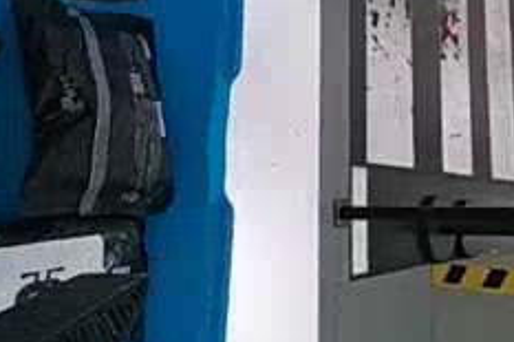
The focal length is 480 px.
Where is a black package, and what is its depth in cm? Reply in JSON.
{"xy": [100, 175], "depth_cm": 26.8}
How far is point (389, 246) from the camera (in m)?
2.079
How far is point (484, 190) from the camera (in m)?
3.023
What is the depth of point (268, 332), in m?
0.421
